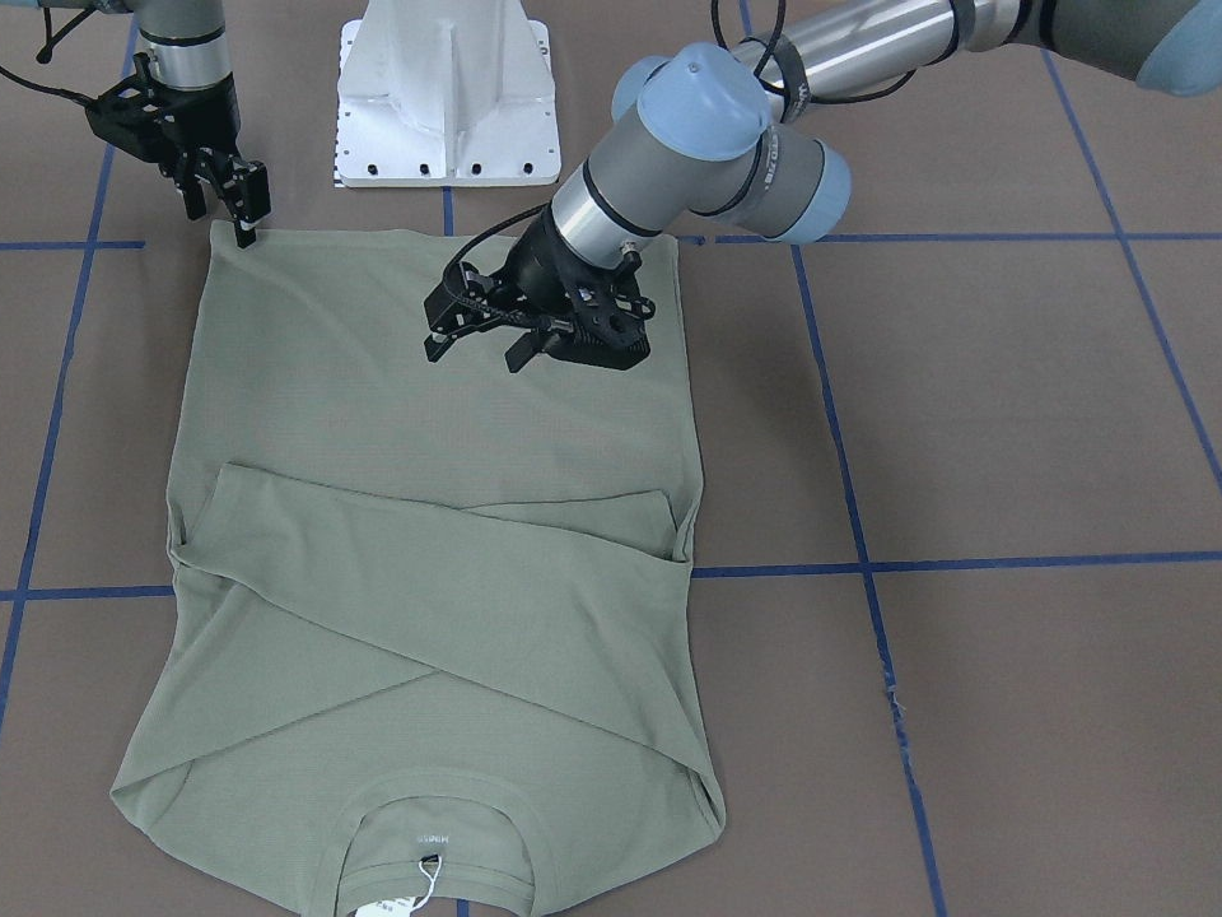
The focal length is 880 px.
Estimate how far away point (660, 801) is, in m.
0.751
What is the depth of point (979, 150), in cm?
108.9
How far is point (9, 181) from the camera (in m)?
1.010
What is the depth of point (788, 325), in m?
0.973
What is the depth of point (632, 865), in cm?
73.0
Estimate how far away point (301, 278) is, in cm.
96.1
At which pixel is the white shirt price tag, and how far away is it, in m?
(392, 906), 0.716 m
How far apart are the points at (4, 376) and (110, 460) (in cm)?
15.3
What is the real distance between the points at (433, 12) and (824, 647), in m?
0.735
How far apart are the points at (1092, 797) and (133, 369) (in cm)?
100.2
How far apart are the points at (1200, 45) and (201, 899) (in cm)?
102.2
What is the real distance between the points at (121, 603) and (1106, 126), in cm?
129.3
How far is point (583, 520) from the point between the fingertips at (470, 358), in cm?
19.6
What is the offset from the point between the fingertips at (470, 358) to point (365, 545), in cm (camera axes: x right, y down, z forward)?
-10.1, 17.1, 4.9
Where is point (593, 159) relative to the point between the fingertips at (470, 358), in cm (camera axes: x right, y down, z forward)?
9.4, -11.7, -17.3
